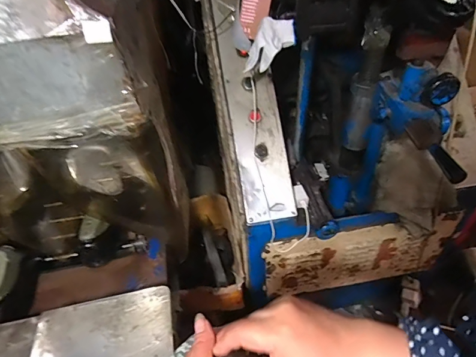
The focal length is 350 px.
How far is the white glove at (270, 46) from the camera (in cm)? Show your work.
Endpoints: (283, 19), (261, 73)
Actual size ≈ 11.9 cm
Size in the image = √((283 - 261)² + (73 - 19)²) = 58 px
Distance from the camera = focal length × actual size / size in the image = 350 × 11.9 / 58 = 71.8 cm
